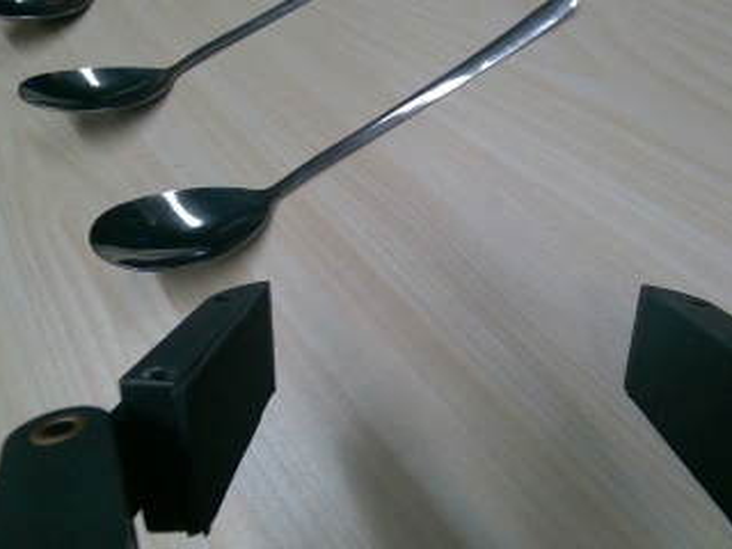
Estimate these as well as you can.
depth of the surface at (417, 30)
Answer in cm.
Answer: approx. 19.3 cm
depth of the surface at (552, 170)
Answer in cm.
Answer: approx. 14.9 cm
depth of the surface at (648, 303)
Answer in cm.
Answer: approx. 8.5 cm
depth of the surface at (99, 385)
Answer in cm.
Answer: approx. 14.7 cm
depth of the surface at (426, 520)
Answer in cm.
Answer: approx. 11.1 cm
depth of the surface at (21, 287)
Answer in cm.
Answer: approx. 17.1 cm
